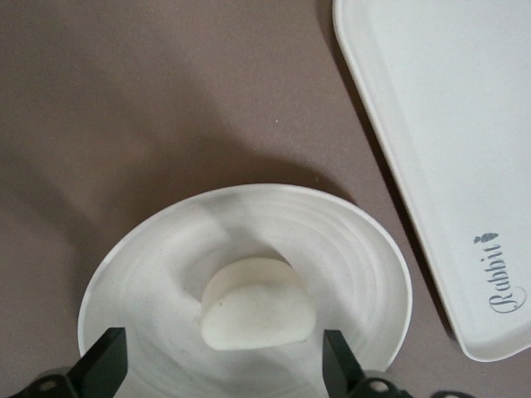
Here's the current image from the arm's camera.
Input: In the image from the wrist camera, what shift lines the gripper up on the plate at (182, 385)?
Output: 3.4 cm left and 6.1 cm down
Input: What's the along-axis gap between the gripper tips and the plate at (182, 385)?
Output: Around 7.3 cm
